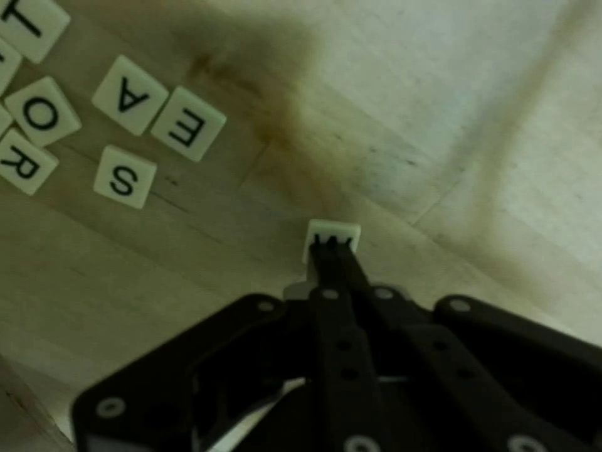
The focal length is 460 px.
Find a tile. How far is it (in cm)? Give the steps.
Pixel: (130, 96)
Edges: (105, 78), (156, 115)
Apparent span = √((156 - 105)² + (115 - 78)²) = 63 px
Real span ≈ 1.9 cm
Distance from the camera = focal length × real span / apparent span = 460 × 1.9 / 63 = 13.9 cm
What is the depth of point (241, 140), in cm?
15.5
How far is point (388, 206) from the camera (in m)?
0.16
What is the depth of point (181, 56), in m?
0.14
